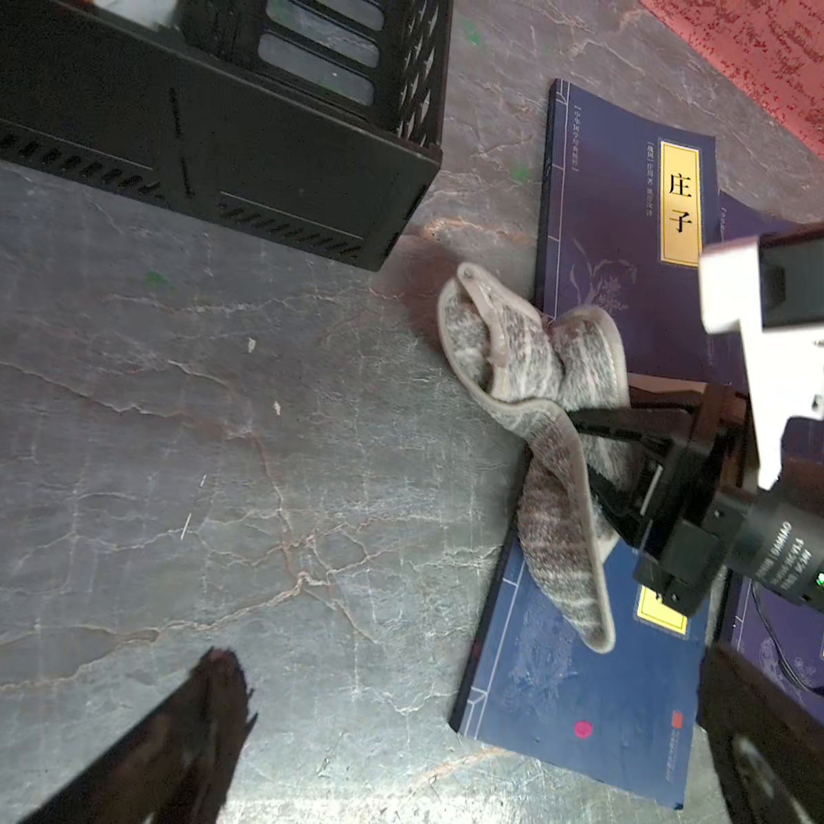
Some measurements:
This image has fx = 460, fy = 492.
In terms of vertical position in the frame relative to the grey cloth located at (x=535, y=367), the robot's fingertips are further down.
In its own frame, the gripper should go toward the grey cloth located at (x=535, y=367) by 30 mm to the right and 4 mm up.
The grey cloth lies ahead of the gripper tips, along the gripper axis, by 145 mm.
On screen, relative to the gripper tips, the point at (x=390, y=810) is lower.
